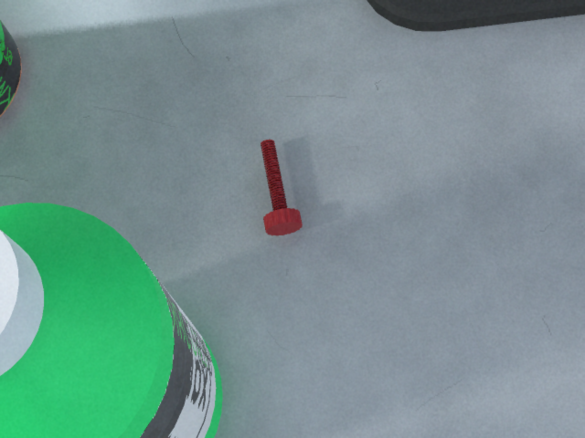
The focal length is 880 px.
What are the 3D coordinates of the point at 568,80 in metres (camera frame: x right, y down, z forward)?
(0.094, -0.047, 0.301)

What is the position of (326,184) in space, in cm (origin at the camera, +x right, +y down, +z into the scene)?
(1.1, -1.1, 29.4)

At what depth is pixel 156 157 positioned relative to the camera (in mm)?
302

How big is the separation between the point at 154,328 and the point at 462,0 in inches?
6.95

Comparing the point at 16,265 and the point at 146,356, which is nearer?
the point at 16,265

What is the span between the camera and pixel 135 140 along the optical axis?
11.98 inches

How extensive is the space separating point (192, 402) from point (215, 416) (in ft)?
0.125

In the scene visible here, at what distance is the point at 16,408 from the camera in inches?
6.50

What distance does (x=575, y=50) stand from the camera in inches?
12.00

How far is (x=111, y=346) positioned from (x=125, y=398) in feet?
0.038

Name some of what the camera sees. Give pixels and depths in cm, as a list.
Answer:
- bolt (281, 213): 27.9 cm

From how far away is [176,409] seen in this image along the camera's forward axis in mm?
211

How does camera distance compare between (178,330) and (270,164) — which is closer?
(178,330)

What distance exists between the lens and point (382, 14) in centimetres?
31.1

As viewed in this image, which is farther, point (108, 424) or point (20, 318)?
point (108, 424)

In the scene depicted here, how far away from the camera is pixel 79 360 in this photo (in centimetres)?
17.0

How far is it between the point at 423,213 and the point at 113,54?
124 millimetres

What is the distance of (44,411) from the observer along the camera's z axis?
16.8cm
